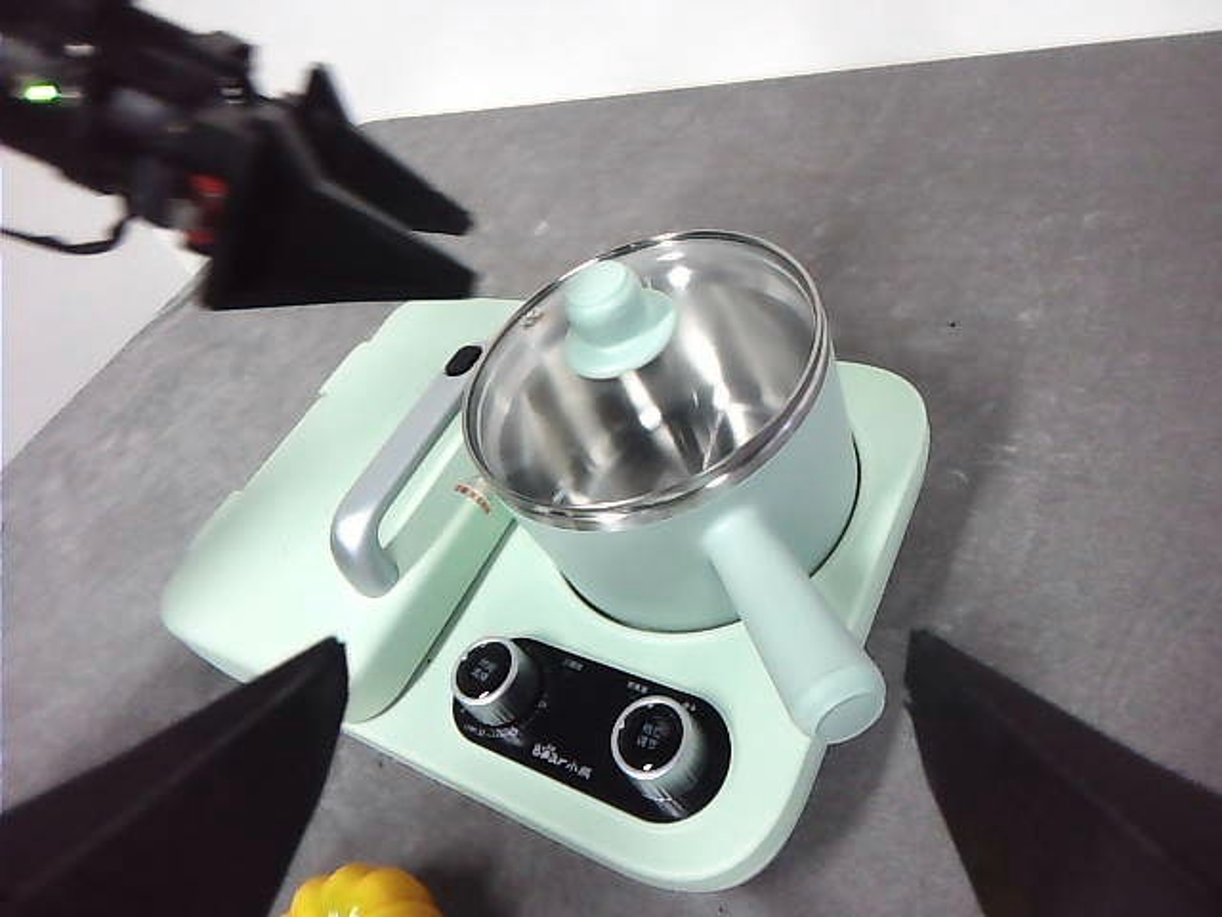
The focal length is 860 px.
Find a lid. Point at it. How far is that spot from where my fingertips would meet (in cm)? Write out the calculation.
Where the fingertips would meet: pixel (633, 662), depth ≈ 12.3 cm
Lid: pixel (646, 381), depth ≈ 32.9 cm
Ahead = object depth − fingertip depth = 32.9 − 12.3 = 20.6 cm
Right of the fingertips ≈ 0.7 cm
Down from the fingertips ≈ -5.8 cm
Distance = √(ahead² + right² + down²) = √(20.6² + 0.7² + (-5.8)²) = 21.4 cm
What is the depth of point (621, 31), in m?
0.795
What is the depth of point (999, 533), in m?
0.406
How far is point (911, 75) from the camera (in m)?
0.677
